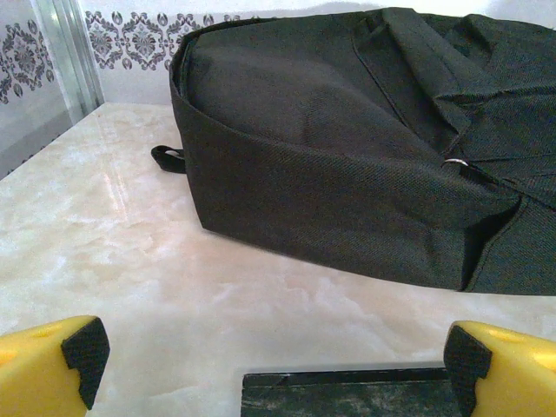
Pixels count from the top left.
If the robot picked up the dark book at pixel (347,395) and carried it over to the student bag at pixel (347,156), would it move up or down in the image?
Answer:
up
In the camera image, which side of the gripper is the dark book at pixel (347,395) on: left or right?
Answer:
right
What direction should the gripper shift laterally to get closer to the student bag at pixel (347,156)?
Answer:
right
